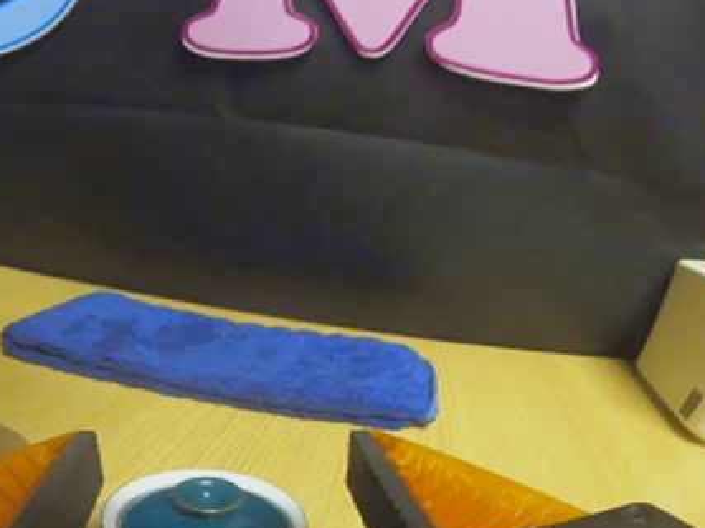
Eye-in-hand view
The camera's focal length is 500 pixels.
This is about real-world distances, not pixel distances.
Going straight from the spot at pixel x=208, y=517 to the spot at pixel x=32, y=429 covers 0.15 m.
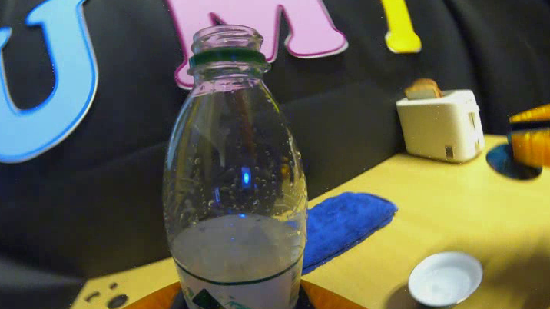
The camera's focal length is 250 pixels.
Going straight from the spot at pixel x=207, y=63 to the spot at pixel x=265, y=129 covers 0.04 m.
